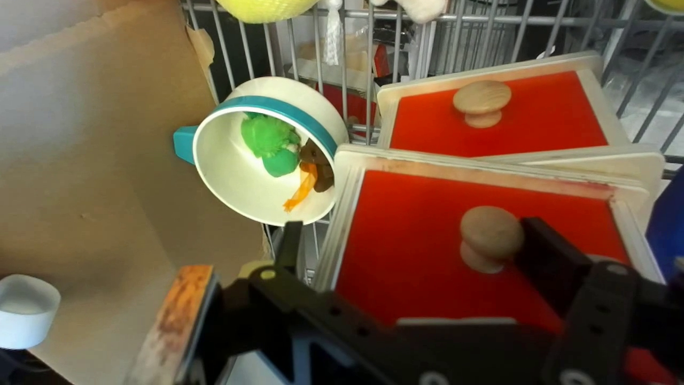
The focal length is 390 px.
The wooden knob has a width of 0.022m.
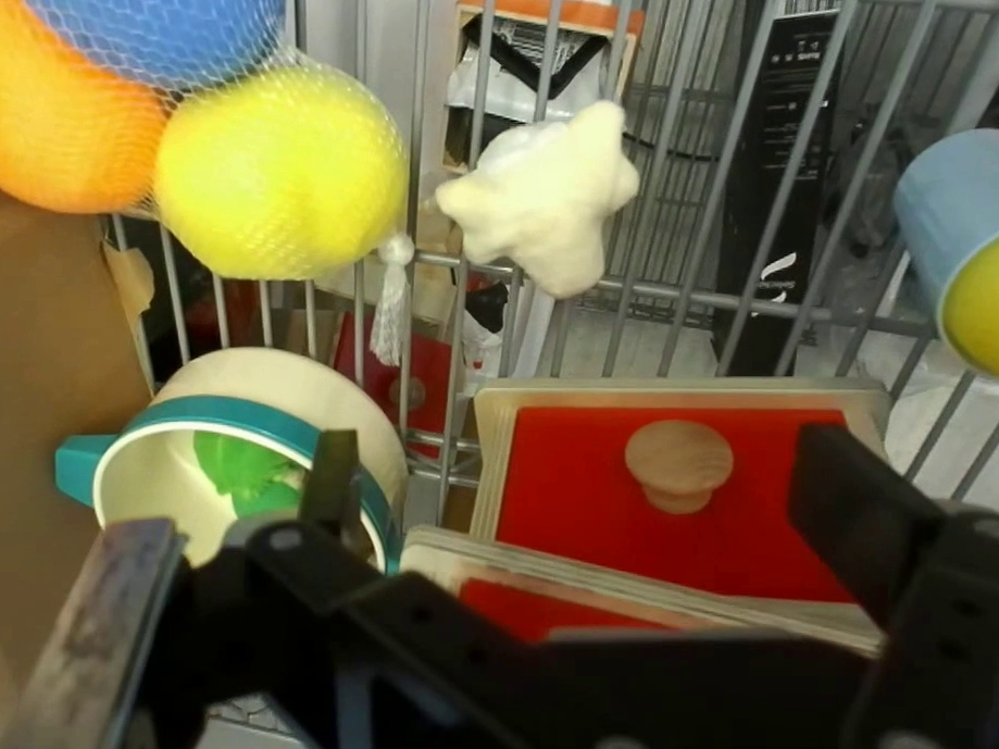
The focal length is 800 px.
The netted yellow egg toy at pixel 284,176 has a width of 0.079m.
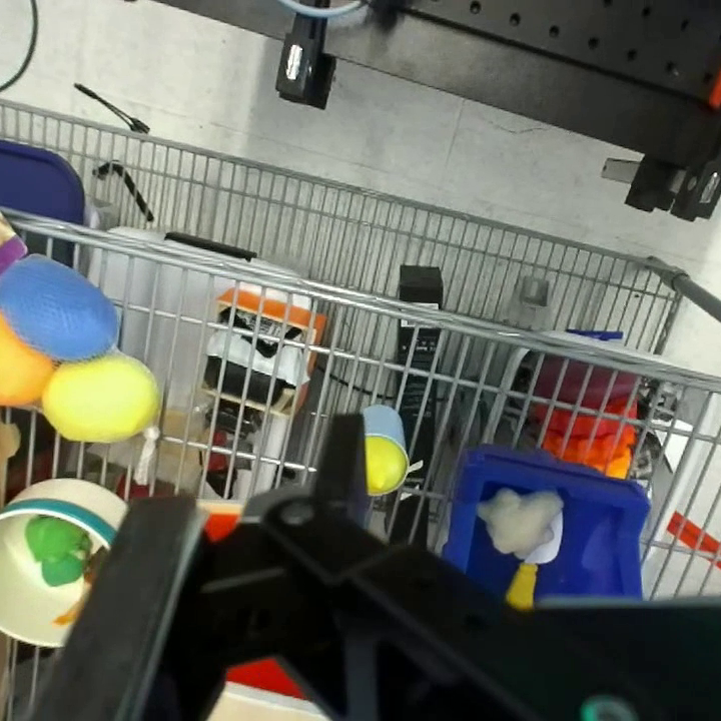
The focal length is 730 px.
The blue egg has a width of 0.059m.
